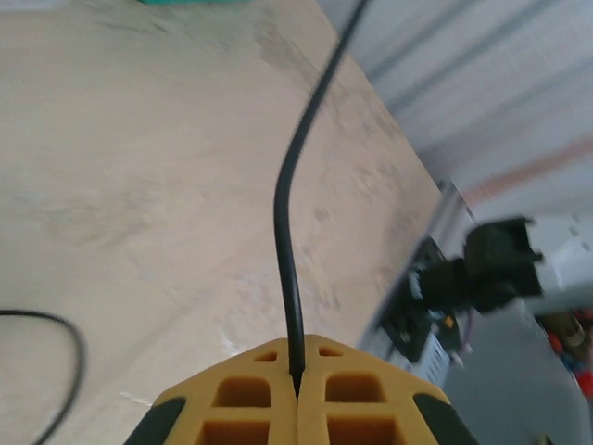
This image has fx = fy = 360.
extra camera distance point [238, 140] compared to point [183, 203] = 2.7 inches
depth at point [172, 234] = 11.2 inches
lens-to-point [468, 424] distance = 17.4 inches
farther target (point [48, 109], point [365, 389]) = point [48, 109]
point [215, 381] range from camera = 2.7 inches
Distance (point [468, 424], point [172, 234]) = 16.7 inches
